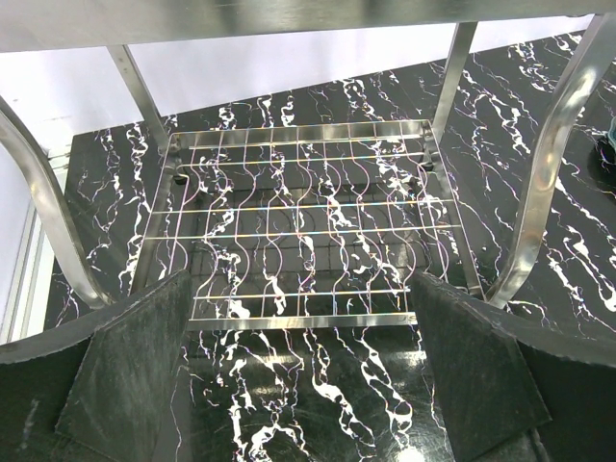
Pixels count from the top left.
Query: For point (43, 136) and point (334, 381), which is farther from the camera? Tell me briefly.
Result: Point (43, 136) sits farther back.
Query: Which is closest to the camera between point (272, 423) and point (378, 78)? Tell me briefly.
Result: It looks like point (272, 423) is nearer.
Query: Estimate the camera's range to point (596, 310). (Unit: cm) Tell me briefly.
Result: Estimated at 42.8 centimeters.
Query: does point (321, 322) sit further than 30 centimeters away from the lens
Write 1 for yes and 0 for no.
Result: 1
